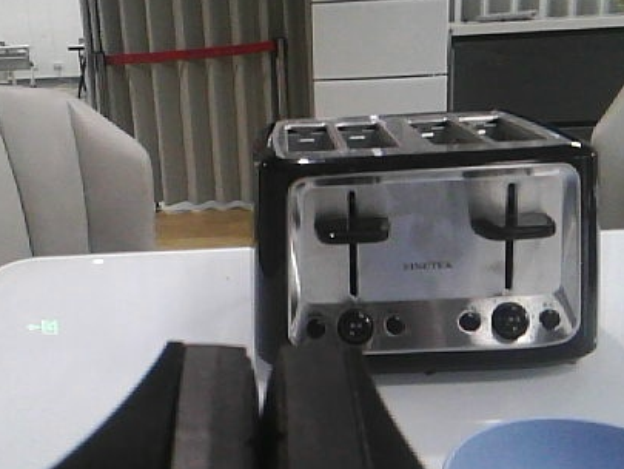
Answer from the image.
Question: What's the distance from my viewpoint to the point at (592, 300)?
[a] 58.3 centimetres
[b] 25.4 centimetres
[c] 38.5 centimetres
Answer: [a] 58.3 centimetres

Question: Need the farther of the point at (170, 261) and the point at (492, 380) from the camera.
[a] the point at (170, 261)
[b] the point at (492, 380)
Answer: [a] the point at (170, 261)

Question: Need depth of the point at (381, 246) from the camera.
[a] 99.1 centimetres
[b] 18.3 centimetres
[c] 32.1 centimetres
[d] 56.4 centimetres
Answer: [d] 56.4 centimetres

